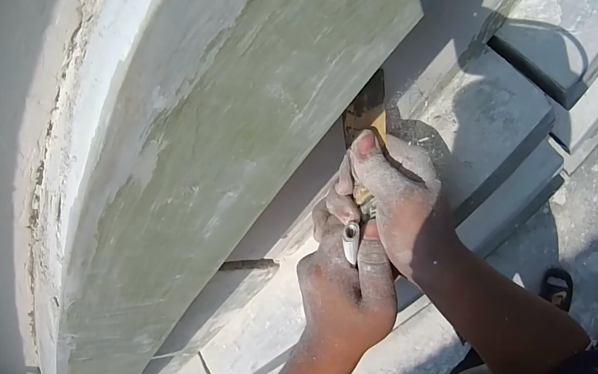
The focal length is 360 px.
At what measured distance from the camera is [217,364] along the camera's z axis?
50.3 cm

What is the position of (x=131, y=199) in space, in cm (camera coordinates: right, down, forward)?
(-5.3, 0.4, 10.3)

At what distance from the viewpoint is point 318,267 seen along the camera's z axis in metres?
0.244

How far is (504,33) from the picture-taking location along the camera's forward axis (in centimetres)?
25.6

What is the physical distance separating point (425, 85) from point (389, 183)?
4.39 inches

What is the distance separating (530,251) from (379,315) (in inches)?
44.22

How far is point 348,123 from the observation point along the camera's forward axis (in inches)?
9.18

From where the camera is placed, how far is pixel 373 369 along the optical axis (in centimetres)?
142.8

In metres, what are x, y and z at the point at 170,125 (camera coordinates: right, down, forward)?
(-0.035, -0.016, 0.091)

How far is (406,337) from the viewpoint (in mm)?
1336

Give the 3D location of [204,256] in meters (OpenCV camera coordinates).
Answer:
(-0.042, 0.031, 0.151)

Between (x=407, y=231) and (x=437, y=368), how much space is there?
4.440 feet

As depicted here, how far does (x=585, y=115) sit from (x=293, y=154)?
20.52 inches

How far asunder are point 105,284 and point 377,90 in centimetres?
20.3

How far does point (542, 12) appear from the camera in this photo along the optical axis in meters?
0.230

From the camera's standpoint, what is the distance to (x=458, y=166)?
28.5 centimetres

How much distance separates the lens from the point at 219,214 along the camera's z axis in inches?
5.26
